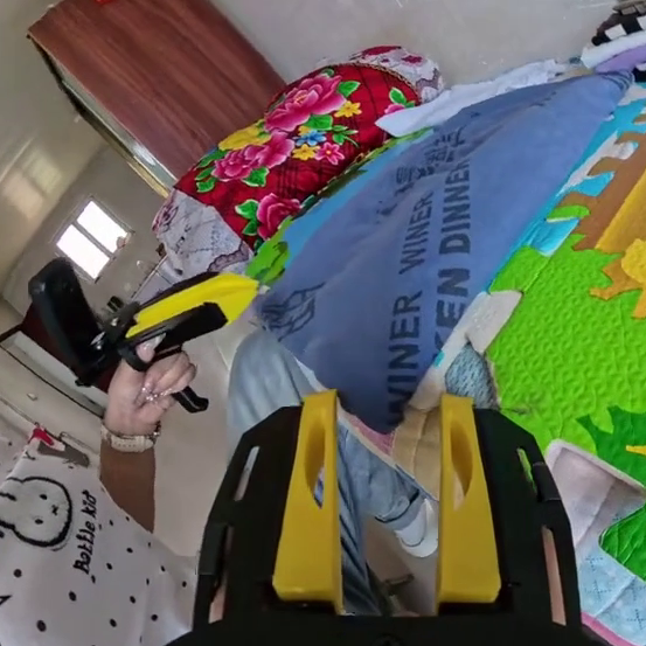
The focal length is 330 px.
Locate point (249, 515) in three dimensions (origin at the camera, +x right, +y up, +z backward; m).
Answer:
(-0.019, -0.044, -0.069)

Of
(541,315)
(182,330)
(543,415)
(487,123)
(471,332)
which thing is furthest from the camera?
(487,123)

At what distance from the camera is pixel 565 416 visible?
0.10 m

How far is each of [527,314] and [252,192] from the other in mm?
724

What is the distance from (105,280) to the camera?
402.0cm

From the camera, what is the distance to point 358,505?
0.45 meters

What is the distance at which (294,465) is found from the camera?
0.269 ft

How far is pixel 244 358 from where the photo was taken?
20.66 inches

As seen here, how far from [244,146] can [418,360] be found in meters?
0.96

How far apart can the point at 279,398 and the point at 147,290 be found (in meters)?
4.27

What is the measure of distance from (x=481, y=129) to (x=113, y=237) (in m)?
4.73

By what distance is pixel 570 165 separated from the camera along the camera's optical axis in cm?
21.4

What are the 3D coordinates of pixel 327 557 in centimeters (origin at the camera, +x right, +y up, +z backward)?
(-0.1, -4.8, -5.7)

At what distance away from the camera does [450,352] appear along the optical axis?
171 mm

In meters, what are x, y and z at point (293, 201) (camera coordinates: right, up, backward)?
(-0.073, 0.281, -0.757)

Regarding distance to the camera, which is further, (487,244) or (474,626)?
(487,244)

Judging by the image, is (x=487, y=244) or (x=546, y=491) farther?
(x=487, y=244)

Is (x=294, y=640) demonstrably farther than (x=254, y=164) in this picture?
No

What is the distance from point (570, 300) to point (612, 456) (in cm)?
8.1

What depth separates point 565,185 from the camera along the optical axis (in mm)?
201

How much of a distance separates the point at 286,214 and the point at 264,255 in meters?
0.13

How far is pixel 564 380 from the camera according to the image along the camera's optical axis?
10.9 cm

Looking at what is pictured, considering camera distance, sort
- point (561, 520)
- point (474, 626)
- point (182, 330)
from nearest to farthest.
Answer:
point (474, 626) < point (561, 520) < point (182, 330)
